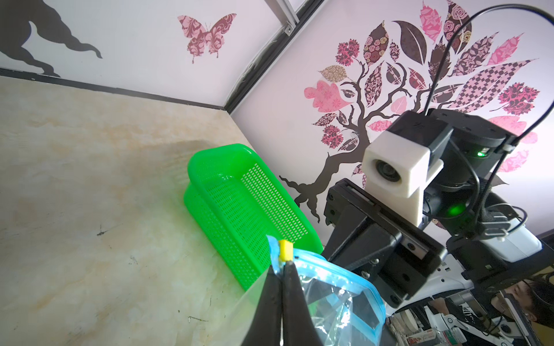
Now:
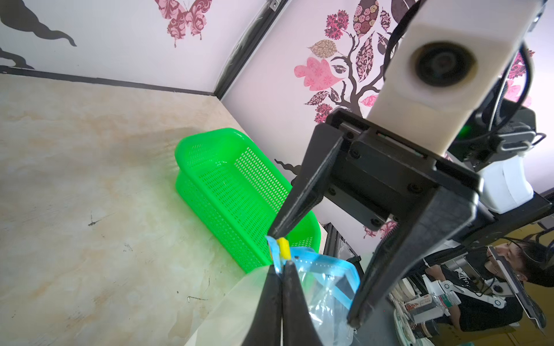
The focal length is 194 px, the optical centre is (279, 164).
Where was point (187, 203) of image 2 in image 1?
[193, 217]
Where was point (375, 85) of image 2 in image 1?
[382, 111]
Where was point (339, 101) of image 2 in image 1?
[347, 124]
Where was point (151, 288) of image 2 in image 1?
[152, 305]
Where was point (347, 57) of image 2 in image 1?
[356, 83]
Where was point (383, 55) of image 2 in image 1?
[391, 84]
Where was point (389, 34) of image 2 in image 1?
[397, 64]
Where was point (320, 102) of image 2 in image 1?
[328, 124]
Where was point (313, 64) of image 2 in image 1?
[323, 87]
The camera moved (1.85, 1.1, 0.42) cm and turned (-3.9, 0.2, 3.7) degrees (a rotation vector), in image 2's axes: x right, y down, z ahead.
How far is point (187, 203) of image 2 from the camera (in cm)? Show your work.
Match in image 1: (193, 217)
Lens distortion: small
With the camera's turn undone = (193, 217) rotated by (3.9, -0.2, -3.7) degrees = (197, 208)
Parallax in x = 197 - 187 = 10 px
Pixels from centre = 197 - 279 = -82 px
Depth = (focal length * move right - pixels from centre * move ahead) / parallax = (194 * 1.85 - (-82) * 0.42) / 10 = (358.9 - (-34.44)) / 10 = 393.34 / 10 = 39.3 cm
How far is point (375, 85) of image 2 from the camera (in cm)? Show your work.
Match in image 1: (382, 111)
Lens distortion: small
With the camera's turn undone = (382, 111) rotated by (3.9, -0.2, -3.7) degrees = (379, 90)
Parallax in y = 90 - 85 = 5 px, too small to triangulate
Estimated depth ~ 66.6 cm
